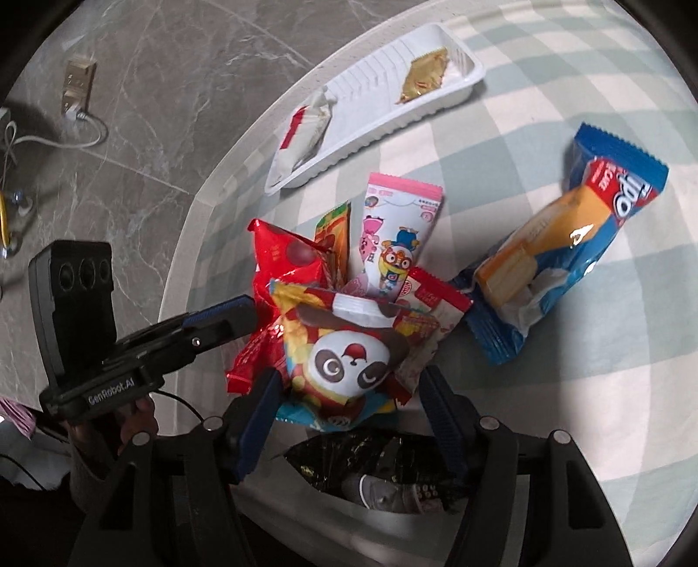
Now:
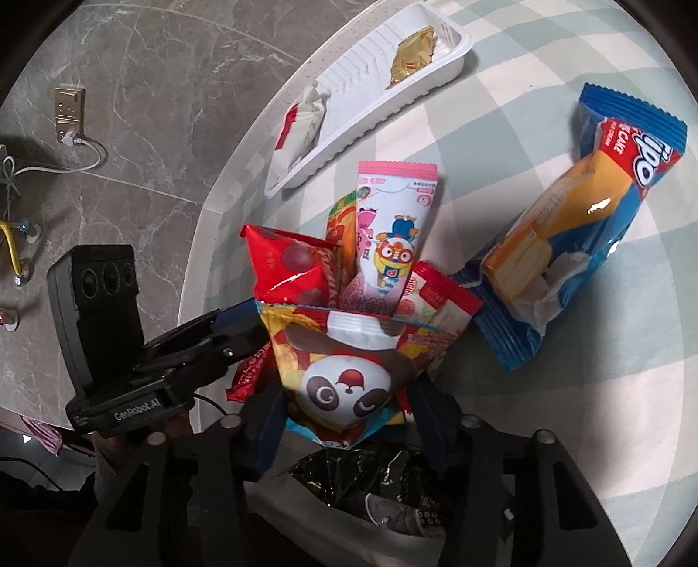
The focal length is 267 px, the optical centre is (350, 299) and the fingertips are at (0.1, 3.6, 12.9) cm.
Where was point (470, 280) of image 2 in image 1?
[462, 287]
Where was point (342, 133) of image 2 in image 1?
[349, 142]
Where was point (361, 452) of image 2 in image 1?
[355, 440]
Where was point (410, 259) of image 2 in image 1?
[409, 266]
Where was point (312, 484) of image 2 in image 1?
[304, 469]
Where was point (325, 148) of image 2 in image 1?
[331, 153]
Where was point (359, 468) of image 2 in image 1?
[353, 454]
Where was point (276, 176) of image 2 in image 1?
[278, 175]
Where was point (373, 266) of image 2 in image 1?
[377, 269]
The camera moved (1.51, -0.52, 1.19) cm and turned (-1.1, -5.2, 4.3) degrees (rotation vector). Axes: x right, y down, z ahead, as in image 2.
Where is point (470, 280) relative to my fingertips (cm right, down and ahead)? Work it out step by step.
Same point in image 1: (462, 287)
Lens distortion: small
With the camera's turn undone = (462, 287) rotated by (1.1, 5.2, -4.3) degrees = (490, 272)
Disparity in x = 490 - 470 = 20 px
Pixels from centre = 490 - 350 = 140 px
Depth = (focal length * move right - pixels from centre * move ahead) / disparity = (267 * 1.51 - 140 * 1.19) / 20 = (403.17 - 166.6) / 20 = 236.57 / 20 = 11.8 cm
Right of the camera ≈ 5.7 cm
Down from the camera ≈ -0.9 cm
Offset = (right, down, depth) - fingertips = (5.7, -0.9, 11.8) - (0.1, 3.6, 12.9) = (5.6, -4.5, -1.1) cm
Between the fingers? no
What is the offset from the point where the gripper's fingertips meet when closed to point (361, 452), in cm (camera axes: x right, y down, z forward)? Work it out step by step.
Same point in image 1: (355, 440)
Lens distortion: noticeable, but triangulation still works here
With the camera's turn undone = (355, 440) rotated by (1.1, 5.2, -4.3) degrees = (390, 433)
Disparity in x = 390 - 361 = 29 px
Pixels from centre = 390 - 350 = 40 px
Depth = (focal length * move right - pixels from centre * move ahead) / disparity = (267 * 1.51 - 40 * 1.19) / 29 = (403.17 - 47.6) / 29 = 355.57 / 29 = 12.3 cm
Right of the camera ≈ 0.6 cm
Down from the camera ≈ 8.1 cm
Offset = (right, down, depth) - fingertips = (0.6, 8.1, 12.3) - (0.1, 3.6, 12.9) = (0.5, 4.5, -0.6) cm
Between the fingers? no
